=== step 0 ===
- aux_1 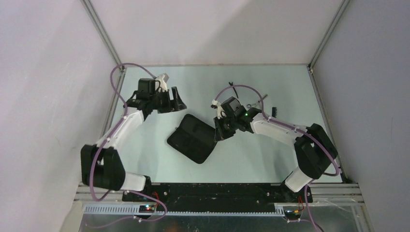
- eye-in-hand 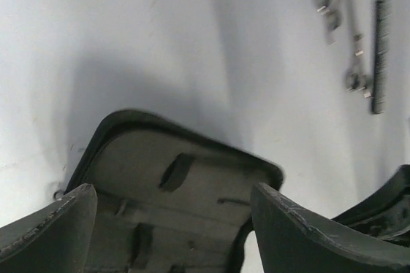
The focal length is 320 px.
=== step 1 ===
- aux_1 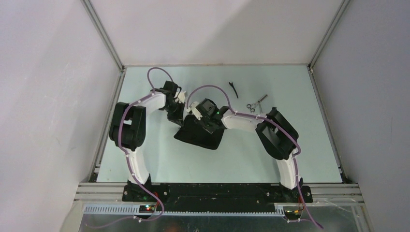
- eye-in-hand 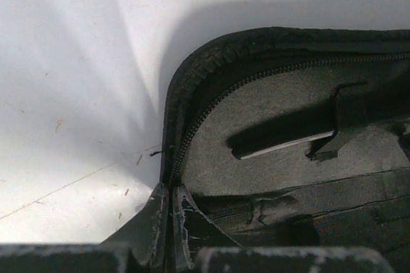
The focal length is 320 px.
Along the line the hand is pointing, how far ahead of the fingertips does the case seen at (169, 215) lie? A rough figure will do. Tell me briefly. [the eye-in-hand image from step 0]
Around 3 inches forward.
